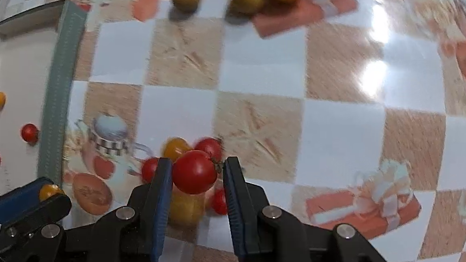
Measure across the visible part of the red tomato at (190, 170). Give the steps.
Actual size ≈ 2.1 cm
Edge pixels: (180, 155), (205, 190)
Apparent size = √((205 - 180)² + (190 - 155)²) = 43 px
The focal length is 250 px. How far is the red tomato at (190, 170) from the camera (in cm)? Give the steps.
Distance from the camera = focal length × actual size / apparent size = 250 × 2.1 / 43 = 12.2 cm
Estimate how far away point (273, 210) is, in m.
0.08
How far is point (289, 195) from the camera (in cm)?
16.5
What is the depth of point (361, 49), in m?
0.16
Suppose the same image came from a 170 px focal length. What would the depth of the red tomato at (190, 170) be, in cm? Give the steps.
Distance from the camera = focal length × actual size / apparent size = 170 × 2.1 / 43 = 8.3 cm
